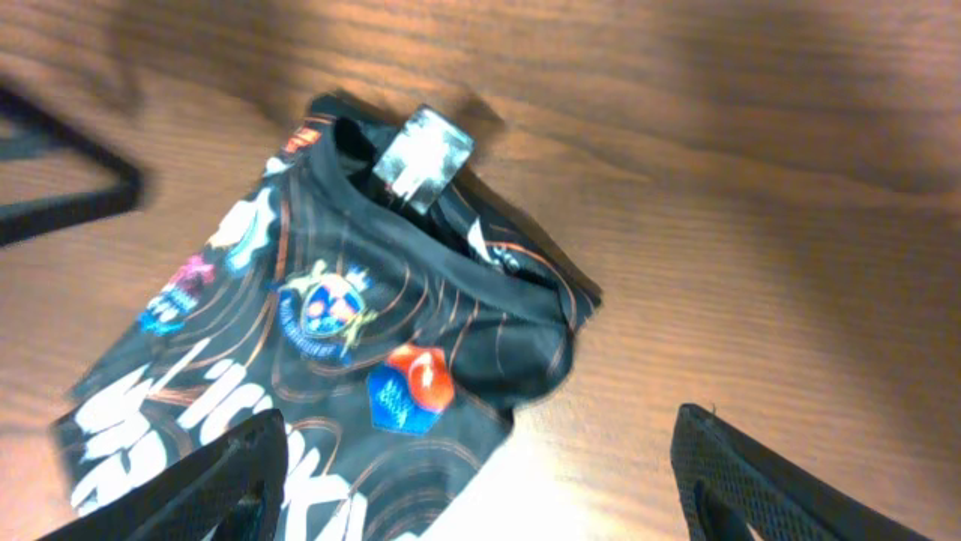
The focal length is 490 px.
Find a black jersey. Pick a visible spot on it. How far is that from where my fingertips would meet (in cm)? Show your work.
Where the fingertips would meet: pixel (474, 447), depth ≈ 9.5 cm
Black jersey: pixel (365, 317), depth ≈ 22.1 cm
Forward = object depth − fingertip depth = 22.1 − 9.5 = 12.6 cm
Right of the fingertips ≈ -5.0 cm
Down from the fingertips ≈ -1.2 cm
Total distance = √(forward² + right² + down²) = √(12.6² + (-5.0)² + (-1.2)²) = 13.6 cm
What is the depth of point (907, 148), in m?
0.233
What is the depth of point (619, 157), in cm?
24.4
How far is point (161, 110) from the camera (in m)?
0.265
